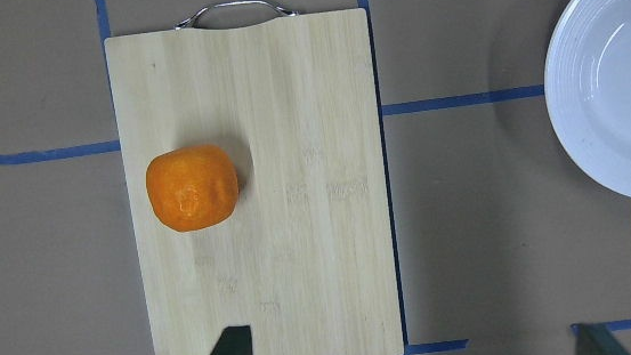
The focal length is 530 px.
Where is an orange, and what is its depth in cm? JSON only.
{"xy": [191, 180], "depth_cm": 43.2}
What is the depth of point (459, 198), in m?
0.503
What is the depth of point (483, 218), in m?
0.506
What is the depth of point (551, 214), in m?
0.505
